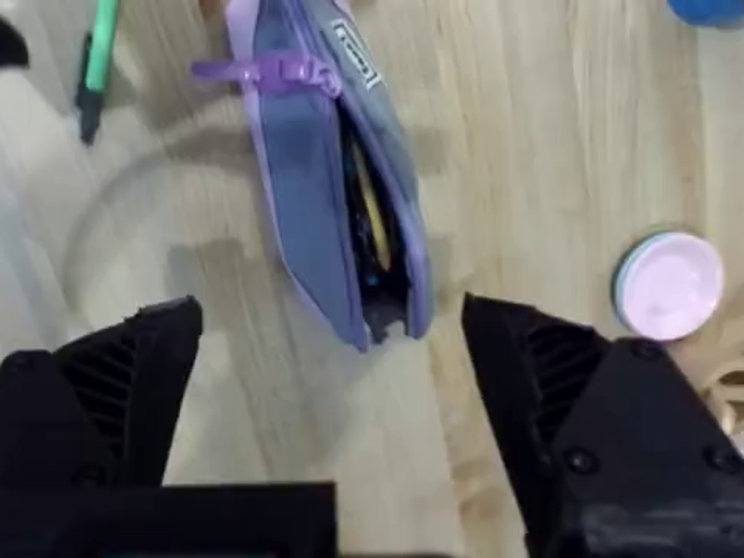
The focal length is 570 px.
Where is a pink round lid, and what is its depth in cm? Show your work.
Location: (668, 287)
Endpoints: (611, 285), (723, 285)
Size in the image = 723 − 611 = 112 px
Real size ≈ 8.5 cm
Distance from the camera = focal length × real size / size in the image = 570 × 8.5 / 112 = 43.3 cm
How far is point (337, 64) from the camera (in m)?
0.272
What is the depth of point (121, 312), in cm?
37.8
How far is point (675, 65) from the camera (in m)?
0.389
